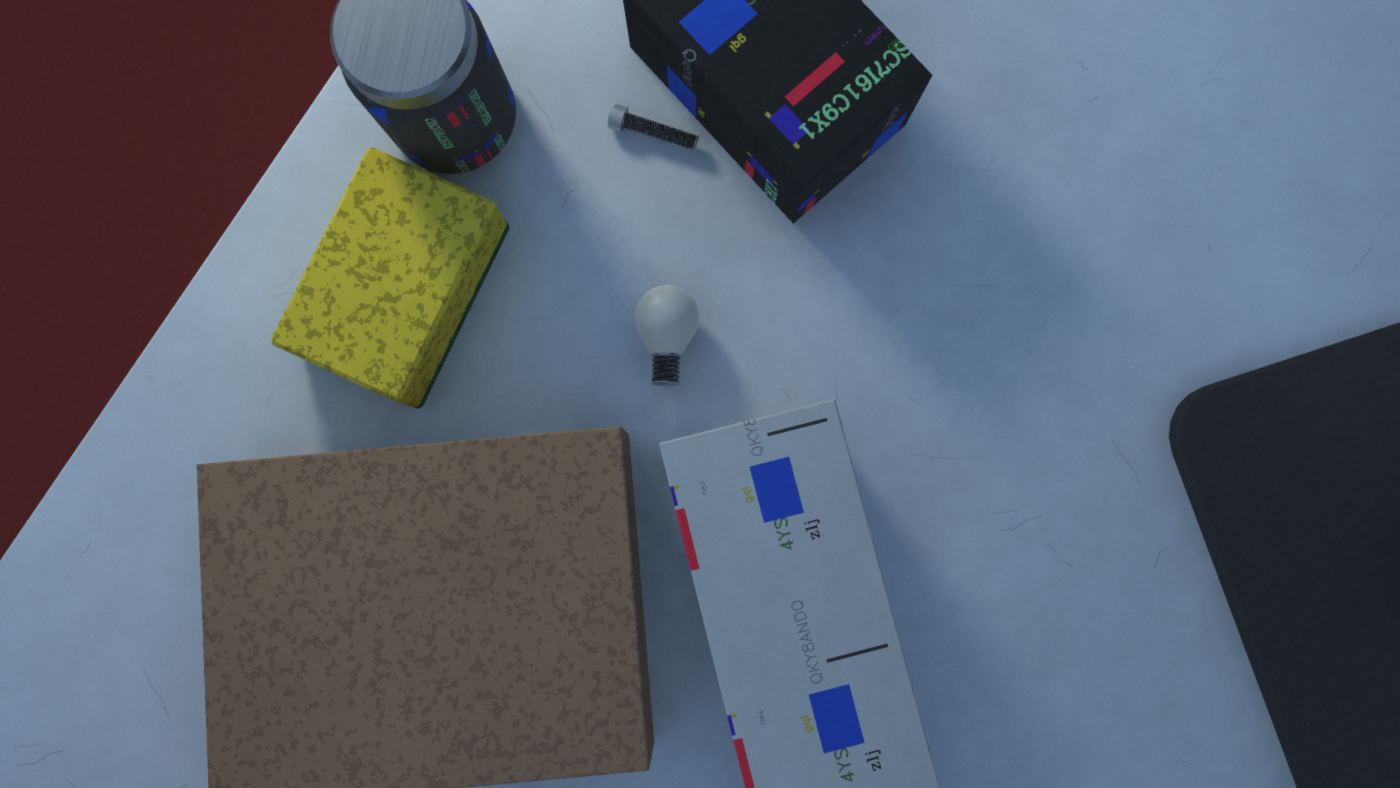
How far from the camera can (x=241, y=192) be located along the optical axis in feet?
4.261

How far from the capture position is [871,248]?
499 millimetres

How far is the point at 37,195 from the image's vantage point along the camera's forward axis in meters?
1.299

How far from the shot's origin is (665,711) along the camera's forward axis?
0.476m

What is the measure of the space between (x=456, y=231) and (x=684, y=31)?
0.134m

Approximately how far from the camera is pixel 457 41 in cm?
41.2

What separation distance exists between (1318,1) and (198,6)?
1.294 meters

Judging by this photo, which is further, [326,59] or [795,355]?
[326,59]

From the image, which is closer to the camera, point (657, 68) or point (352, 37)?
point (352, 37)

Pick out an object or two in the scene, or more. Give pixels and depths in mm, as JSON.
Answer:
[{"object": "bulb", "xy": [666, 329], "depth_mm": 467}, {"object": "box", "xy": [424, 615], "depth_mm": 431}]

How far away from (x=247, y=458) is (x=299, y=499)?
0.233 feet

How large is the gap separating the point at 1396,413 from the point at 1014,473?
180mm

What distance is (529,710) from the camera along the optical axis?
16.79 inches

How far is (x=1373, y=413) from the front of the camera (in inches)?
18.91

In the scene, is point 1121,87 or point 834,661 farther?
point 1121,87

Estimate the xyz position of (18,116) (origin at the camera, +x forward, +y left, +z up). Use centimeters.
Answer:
(131.0, 87.2, 35.5)

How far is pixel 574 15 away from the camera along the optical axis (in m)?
0.512

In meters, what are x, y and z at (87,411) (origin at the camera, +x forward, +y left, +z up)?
(1.269, 0.760, -0.022)
